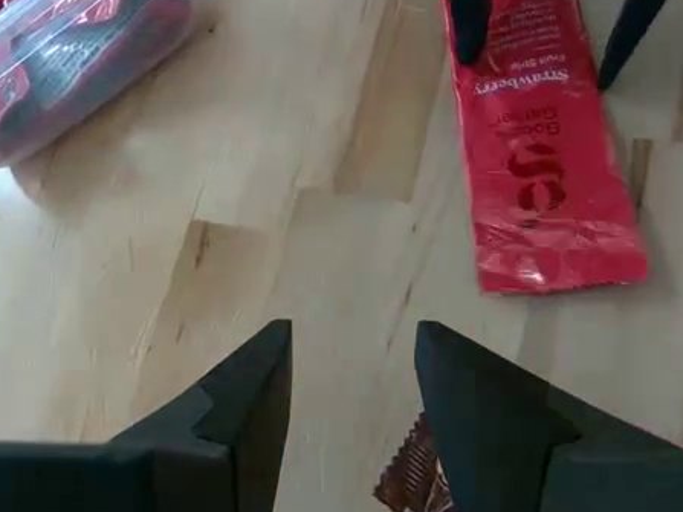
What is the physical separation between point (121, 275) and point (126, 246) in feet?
0.042

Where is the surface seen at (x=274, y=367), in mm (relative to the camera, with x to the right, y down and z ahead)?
(-11, 18, 81)

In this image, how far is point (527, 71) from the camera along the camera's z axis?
0.594ft

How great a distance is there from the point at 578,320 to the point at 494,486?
0.098 meters

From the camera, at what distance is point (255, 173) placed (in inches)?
7.89

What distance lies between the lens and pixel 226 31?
226mm

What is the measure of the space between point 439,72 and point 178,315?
5.44 inches

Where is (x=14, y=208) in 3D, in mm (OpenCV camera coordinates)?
(-159, -23, 228)

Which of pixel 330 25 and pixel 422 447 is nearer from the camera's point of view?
pixel 422 447

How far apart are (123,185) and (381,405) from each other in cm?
14.7

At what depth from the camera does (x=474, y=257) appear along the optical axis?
0.169 m

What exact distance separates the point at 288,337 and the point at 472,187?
0.335 ft

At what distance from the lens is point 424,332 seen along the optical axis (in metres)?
0.104

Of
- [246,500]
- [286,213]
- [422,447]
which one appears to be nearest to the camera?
[246,500]

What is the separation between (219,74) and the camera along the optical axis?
220 millimetres

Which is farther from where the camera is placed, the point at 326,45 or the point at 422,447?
the point at 326,45

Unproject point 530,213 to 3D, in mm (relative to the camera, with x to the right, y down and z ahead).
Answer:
(61, -14, 165)

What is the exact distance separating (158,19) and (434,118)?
0.129 m

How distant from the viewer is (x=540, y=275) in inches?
6.28

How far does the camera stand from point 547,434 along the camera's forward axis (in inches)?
2.45

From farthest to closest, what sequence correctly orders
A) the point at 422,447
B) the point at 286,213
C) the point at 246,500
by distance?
the point at 286,213 > the point at 422,447 > the point at 246,500

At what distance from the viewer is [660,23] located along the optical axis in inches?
6.97

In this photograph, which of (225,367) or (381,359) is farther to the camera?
(381,359)
